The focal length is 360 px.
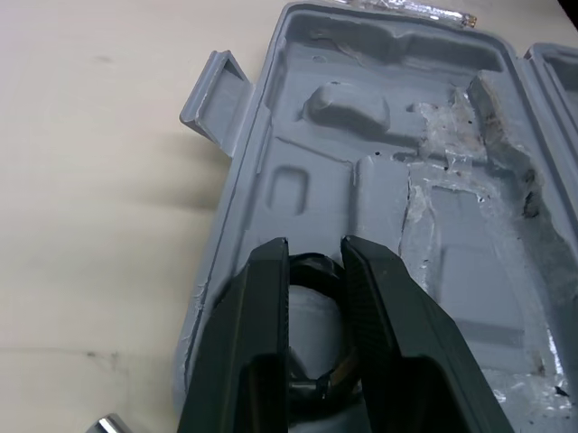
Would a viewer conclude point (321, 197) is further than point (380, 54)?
No

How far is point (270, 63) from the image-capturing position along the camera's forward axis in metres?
0.144

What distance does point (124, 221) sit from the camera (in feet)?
0.399

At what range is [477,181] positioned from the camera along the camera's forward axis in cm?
13.3

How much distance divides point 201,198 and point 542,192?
117 mm

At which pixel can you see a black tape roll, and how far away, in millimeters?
[316, 281], 100 millimeters

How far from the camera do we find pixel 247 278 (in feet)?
0.253

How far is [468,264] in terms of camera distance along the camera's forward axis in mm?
112

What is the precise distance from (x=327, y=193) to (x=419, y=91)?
7.9cm

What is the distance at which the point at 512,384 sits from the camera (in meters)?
0.092

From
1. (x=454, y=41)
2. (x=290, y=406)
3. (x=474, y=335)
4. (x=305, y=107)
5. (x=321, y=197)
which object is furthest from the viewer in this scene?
(x=454, y=41)

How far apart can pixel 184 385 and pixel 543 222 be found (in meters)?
0.118

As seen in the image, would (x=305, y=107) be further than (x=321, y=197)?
Yes

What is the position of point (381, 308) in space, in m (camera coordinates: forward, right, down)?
(0.067, 0.018, 0.017)

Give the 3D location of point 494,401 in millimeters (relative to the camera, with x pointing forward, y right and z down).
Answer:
(54, 32, 29)

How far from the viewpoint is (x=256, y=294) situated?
0.232ft

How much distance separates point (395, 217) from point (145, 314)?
84mm

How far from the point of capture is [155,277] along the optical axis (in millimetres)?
110
